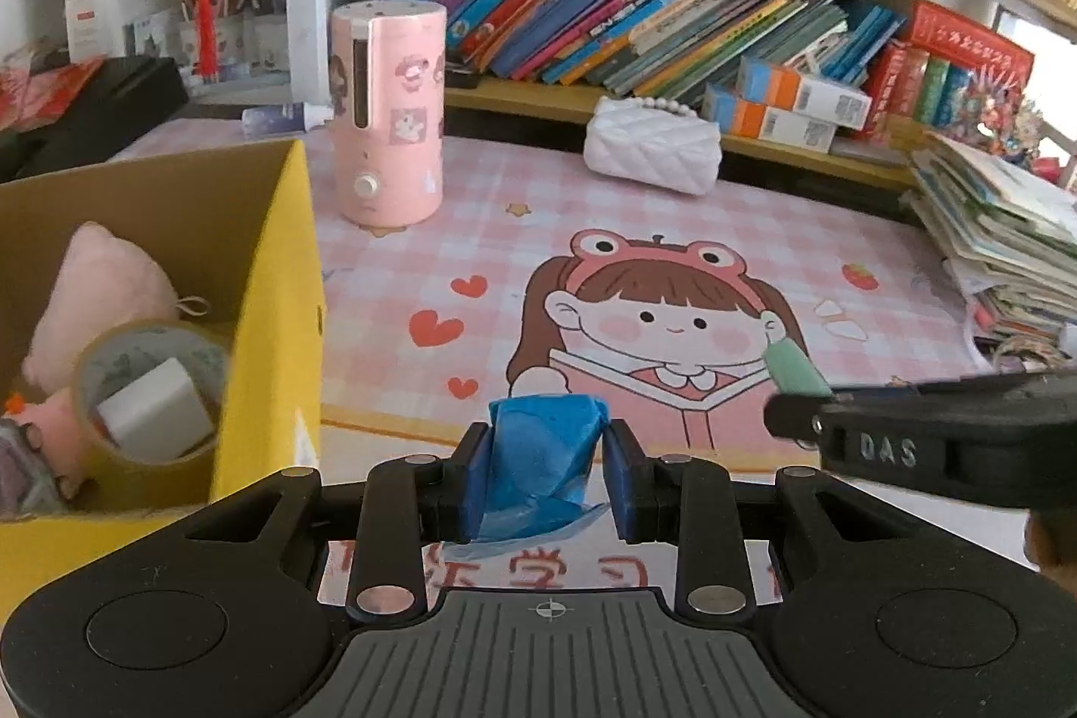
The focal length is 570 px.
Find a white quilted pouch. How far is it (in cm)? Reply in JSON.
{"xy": [658, 143], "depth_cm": 48.1}
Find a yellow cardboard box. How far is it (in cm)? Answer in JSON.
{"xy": [225, 222], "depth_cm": 27.2}
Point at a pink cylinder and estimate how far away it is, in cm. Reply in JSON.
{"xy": [389, 47], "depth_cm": 33.0}
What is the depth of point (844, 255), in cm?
47.5
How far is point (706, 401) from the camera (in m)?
0.316
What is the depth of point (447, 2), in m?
0.562
